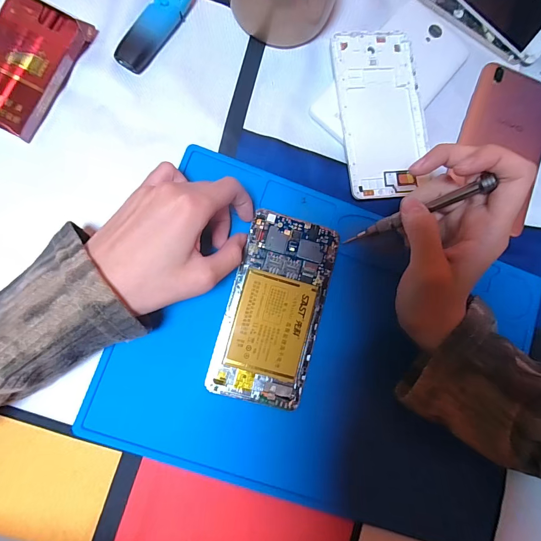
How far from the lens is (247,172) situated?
0.277m

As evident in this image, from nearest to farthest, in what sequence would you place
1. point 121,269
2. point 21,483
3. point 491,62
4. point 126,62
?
point 121,269
point 21,483
point 126,62
point 491,62

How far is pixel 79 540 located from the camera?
0.772 ft

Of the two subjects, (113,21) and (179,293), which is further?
(113,21)

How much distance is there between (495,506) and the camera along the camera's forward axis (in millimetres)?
268

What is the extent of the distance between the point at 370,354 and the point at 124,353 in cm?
18.7

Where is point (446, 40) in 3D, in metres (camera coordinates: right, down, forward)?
(0.157, -0.205, 0.308)

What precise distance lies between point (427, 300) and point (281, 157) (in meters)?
0.159

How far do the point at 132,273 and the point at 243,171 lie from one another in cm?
12.8

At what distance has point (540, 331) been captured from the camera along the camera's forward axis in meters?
0.291

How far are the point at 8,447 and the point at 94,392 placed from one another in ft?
0.212

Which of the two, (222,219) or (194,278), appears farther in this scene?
(222,219)

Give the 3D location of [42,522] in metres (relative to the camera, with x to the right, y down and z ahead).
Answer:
(-0.156, 0.172, 0.235)

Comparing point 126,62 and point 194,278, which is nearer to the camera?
point 194,278

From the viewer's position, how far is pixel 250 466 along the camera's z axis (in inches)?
9.82

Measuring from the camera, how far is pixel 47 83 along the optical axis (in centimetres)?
25.3

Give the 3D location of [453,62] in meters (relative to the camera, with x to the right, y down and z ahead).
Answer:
(0.164, -0.187, 0.310)

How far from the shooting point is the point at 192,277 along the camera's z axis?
212mm

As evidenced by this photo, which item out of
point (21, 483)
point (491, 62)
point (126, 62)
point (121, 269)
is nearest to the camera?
point (121, 269)

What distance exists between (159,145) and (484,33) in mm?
316

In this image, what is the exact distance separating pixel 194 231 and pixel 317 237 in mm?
104

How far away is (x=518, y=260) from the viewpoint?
297 millimetres

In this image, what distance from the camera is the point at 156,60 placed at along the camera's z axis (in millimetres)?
278
